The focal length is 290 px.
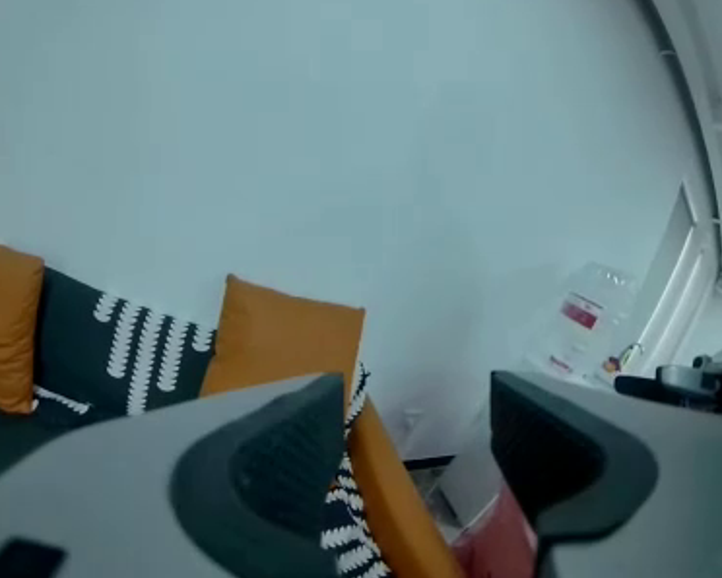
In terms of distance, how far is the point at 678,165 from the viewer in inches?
46.68

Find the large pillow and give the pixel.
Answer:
[274, 342]

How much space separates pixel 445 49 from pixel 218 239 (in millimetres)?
789

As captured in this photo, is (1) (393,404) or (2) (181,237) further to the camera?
(1) (393,404)

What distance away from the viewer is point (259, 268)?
0.76m

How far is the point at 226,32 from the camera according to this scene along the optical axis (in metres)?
0.49

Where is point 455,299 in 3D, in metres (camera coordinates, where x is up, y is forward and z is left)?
(-0.043, 0.997, -0.327)

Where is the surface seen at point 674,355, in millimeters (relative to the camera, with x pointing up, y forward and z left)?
(-1378, 3185, -4946)

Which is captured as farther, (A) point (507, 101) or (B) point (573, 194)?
(B) point (573, 194)

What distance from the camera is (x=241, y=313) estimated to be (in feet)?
2.35

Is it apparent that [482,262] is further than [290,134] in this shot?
Yes

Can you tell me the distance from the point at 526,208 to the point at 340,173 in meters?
0.69

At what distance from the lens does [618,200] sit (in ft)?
3.54

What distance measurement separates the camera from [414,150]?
2.384 ft

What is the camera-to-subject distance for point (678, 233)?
188.1 centimetres

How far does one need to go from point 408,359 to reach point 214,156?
2.868 ft

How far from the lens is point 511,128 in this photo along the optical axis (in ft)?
2.52

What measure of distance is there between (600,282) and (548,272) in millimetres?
228
